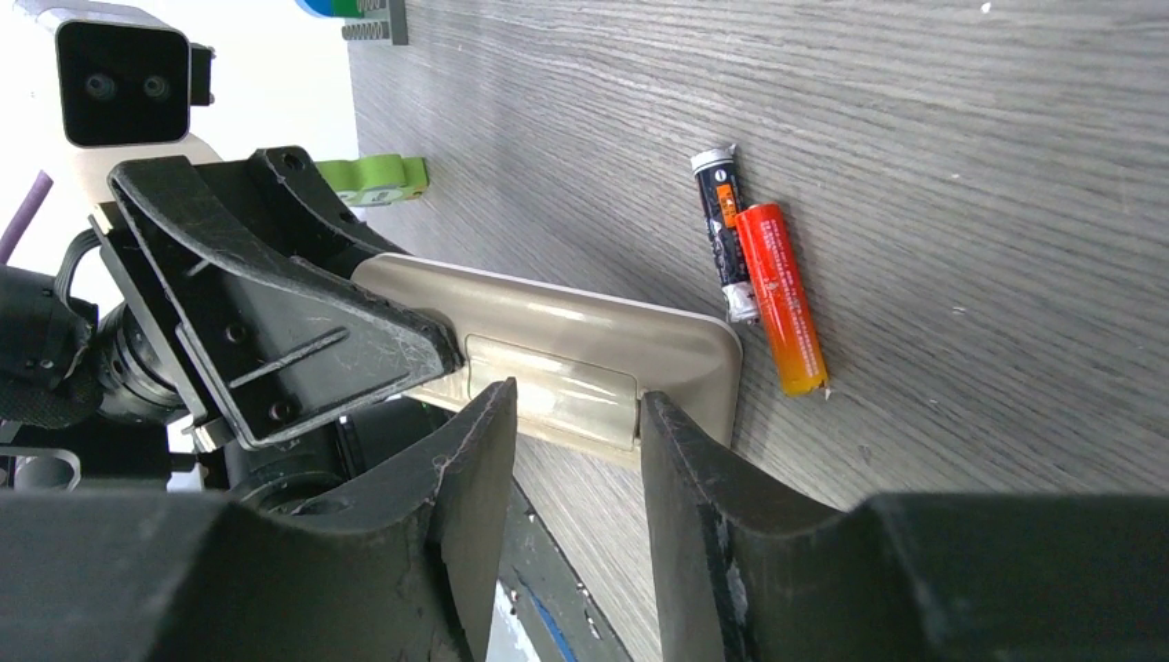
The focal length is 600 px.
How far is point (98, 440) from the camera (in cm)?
26.4
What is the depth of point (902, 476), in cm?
12.4
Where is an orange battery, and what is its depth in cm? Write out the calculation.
Pixel: (768, 254)
Edge pixels: (755, 205), (807, 392)
Size in pixels = √((807 - 755)² + (392 - 205)²) = 194 px
Physical size ≈ 4.3 cm
Distance = focal length · physical size / size in pixels = 600 · 4.3 / 194 = 13.3 cm
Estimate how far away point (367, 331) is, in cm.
18.1
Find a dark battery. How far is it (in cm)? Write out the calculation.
Pixel: (716, 175)
Edge pixels: (711, 150), (739, 322)
Size in pixels = √((739 - 711)² + (322 - 150)²) = 174 px
Physical size ≈ 4.1 cm
Distance = focal length · physical size / size in pixels = 600 · 4.1 / 174 = 14.1 cm
